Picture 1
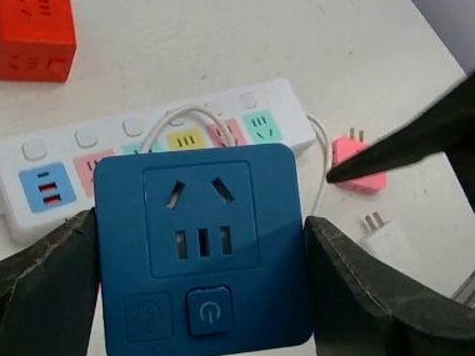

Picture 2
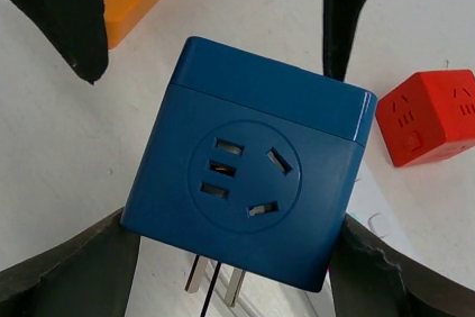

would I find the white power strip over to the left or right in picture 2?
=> Right.
